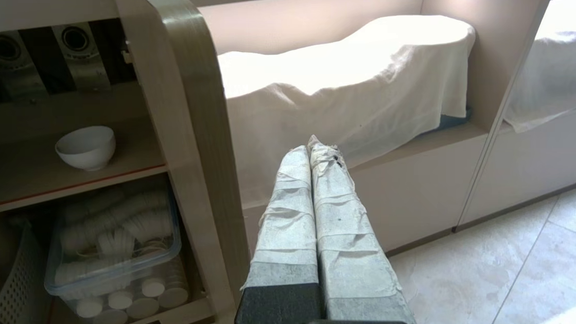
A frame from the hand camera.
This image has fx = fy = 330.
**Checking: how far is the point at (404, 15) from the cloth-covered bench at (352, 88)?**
about 362 millimetres

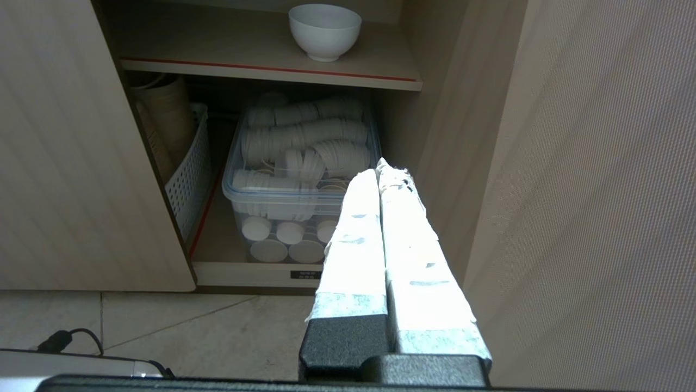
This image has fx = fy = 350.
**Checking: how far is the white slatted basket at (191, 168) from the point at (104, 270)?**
about 257 millimetres

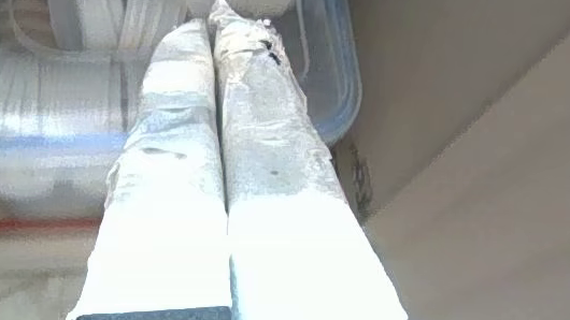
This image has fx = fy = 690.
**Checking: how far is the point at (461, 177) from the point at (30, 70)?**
about 282 millimetres

